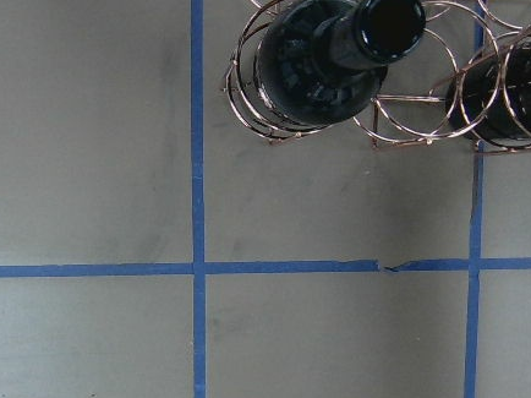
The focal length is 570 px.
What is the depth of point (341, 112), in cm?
31.0
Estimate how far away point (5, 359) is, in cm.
48.4
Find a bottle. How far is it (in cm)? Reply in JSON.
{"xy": [324, 54], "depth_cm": 27.4}
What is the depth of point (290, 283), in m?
0.483
